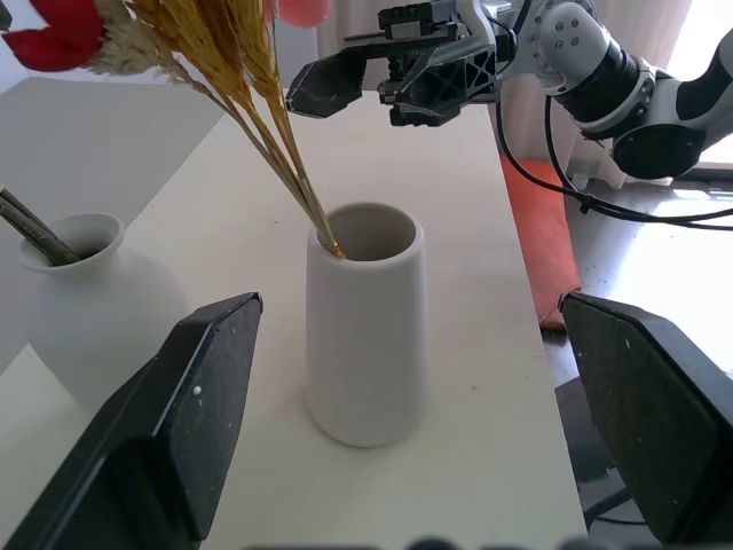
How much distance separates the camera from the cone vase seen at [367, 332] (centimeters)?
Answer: About 22.2 cm from the camera.
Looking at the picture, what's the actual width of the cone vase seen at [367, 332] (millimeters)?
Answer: My estimate is 64 mm.
